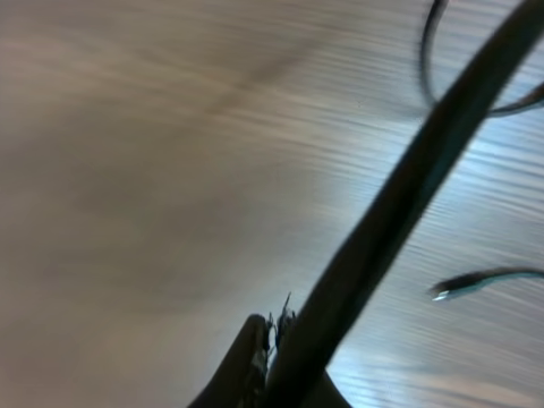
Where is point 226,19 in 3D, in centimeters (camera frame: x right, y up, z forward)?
(-3.1, 12.5, 24.9)

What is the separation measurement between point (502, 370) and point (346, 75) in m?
0.238

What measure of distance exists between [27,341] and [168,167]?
201 millimetres

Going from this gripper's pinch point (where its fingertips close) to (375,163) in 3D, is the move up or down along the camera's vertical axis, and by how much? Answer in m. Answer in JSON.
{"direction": "up", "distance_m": 0.061}

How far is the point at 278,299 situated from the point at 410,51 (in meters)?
0.195

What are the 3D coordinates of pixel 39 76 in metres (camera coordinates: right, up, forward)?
(-0.173, 0.095, 0.274)

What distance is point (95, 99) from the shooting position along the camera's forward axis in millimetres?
271

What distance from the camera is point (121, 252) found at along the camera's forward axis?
0.944ft

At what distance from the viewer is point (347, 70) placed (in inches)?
9.57

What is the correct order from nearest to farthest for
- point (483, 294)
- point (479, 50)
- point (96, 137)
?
1. point (479, 50)
2. point (483, 294)
3. point (96, 137)

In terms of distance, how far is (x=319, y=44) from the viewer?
0.243m

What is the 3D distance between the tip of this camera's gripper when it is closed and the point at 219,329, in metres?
0.206

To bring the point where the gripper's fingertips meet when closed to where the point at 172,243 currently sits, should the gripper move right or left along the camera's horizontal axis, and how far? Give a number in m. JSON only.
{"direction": "left", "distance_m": 0.076}

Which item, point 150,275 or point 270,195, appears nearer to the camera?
point 270,195

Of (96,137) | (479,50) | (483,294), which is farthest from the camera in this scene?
(96,137)

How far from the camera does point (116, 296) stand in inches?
11.60

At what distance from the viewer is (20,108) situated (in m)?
0.280

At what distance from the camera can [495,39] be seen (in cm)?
22.7

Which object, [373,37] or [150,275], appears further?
[150,275]

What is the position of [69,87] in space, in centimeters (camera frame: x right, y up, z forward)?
(-14.9, 8.6, 27.2)

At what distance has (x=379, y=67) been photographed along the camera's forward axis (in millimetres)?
240

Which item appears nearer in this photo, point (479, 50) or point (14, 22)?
point (479, 50)

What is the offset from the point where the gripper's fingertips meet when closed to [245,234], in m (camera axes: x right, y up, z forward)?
(-0.020, 0.012, 0.176)

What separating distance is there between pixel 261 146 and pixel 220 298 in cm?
11.9

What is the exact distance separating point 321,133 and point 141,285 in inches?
7.11

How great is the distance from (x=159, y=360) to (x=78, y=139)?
18.5cm

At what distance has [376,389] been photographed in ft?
0.907
